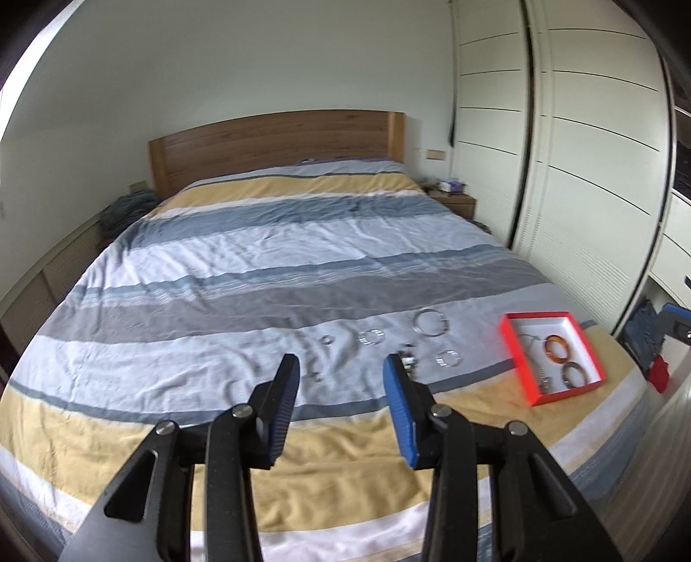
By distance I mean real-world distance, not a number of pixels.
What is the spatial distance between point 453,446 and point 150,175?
86.75 inches

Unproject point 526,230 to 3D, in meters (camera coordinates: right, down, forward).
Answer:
(1.141, -0.376, 1.322)

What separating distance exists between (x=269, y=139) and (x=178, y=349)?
156.9 centimetres

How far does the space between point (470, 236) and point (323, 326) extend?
69.2 centimetres

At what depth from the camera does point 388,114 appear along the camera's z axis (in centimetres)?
157.6

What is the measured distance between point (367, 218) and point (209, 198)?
0.877 metres

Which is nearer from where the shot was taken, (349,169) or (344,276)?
(344,276)

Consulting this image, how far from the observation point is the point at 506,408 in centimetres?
34.0

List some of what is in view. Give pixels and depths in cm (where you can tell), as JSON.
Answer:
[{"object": "wooden headboard", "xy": [277, 147], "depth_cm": 156.0}, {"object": "silver bracelet", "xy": [449, 359]}, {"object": "large silver bangle", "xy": [430, 322]}, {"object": "striped bed cover", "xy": [259, 277], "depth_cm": 66.4}]

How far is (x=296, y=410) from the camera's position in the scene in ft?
1.169

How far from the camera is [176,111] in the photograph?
49.18 inches

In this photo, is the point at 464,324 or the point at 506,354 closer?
the point at 506,354

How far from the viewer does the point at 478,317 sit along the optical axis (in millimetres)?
516

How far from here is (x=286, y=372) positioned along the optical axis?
0.102 m

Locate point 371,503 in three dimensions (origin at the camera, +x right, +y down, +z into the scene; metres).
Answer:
(0.035, 0.255, 0.241)

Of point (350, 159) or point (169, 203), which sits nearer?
point (169, 203)

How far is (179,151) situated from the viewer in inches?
54.90

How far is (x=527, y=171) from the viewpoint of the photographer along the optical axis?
1196mm
